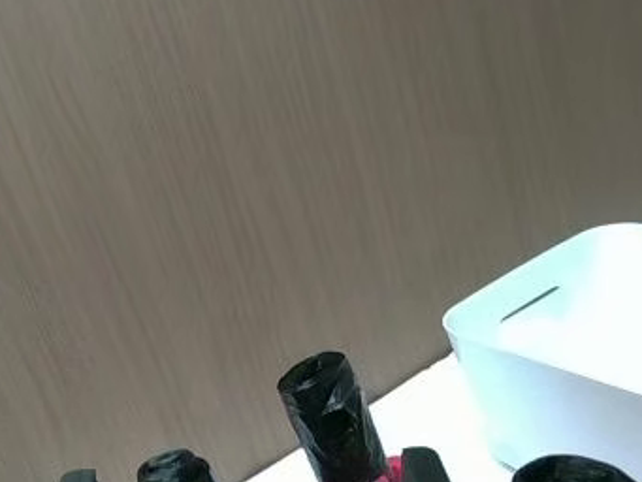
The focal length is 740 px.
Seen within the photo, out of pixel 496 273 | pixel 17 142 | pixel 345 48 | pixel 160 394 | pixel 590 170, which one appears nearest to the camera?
pixel 17 142

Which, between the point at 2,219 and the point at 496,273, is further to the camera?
the point at 496,273

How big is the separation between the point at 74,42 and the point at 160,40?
2.58 inches

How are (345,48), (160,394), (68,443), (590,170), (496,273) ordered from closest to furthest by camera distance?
(68,443)
(160,394)
(345,48)
(496,273)
(590,170)

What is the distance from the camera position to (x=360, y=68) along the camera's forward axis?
0.640 m

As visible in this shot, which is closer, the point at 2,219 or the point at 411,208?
the point at 2,219

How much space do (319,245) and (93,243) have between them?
19.8 cm

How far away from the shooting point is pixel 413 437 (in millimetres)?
627

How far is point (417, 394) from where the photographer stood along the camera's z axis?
2.251 ft

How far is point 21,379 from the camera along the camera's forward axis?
0.510 meters

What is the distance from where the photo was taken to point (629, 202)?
0.854 metres

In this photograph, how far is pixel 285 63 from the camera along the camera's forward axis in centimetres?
60.0

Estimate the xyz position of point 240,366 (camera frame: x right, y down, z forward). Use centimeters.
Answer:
(-6.8, 10.4, 61.1)

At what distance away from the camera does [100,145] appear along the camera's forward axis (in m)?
0.524

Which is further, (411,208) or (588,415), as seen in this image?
(411,208)

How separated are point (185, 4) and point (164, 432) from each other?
331mm

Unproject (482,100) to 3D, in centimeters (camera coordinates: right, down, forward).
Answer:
(14.9, -13.1, 72.0)

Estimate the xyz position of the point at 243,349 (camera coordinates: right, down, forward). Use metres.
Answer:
(-0.064, 0.089, 0.611)

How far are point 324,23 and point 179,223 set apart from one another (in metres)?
0.205

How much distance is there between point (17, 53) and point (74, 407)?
259mm

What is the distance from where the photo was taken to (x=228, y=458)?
61.5 cm

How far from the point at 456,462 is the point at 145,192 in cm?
31.3

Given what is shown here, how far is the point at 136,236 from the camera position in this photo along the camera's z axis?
21.52 inches
